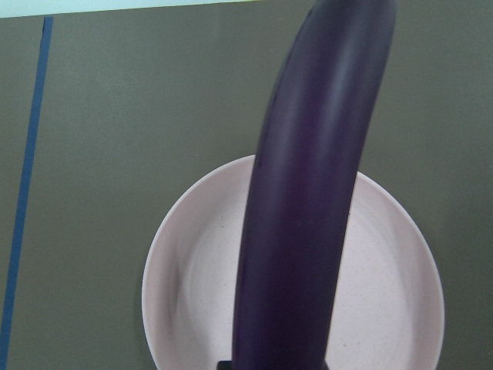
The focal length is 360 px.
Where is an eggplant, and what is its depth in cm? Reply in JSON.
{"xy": [327, 85], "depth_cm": 7.3}
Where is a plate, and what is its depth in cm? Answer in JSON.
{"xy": [387, 317], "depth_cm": 24.9}
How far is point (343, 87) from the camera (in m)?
0.07
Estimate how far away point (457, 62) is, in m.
0.27
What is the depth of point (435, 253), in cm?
25.3
